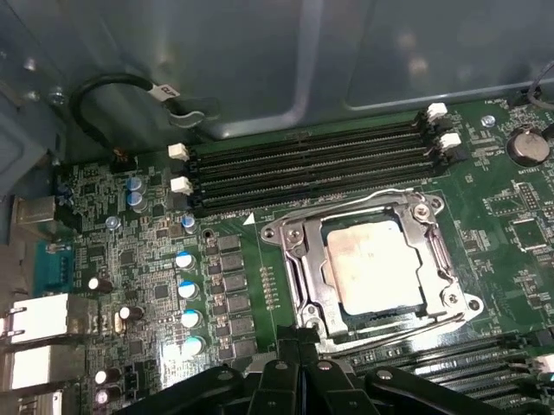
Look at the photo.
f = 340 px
Please determine how far apart the cpu at pixel (374, 264) and the green motherboard at pixel (105, 225) are.
(A) 30.0 cm
(B) 14.5 cm
(B) 14.5 cm
In this image, which is closer: the green motherboard at pixel (105, 225) or the spot at (254, 30)?
(A) the green motherboard at pixel (105, 225)
(B) the spot at (254, 30)
(B) the spot at (254, 30)
The spot at (387, 396) vs the cpu at pixel (374, 264): is the first one nearer the camera?
(A) Yes
(B) No
(A) Yes
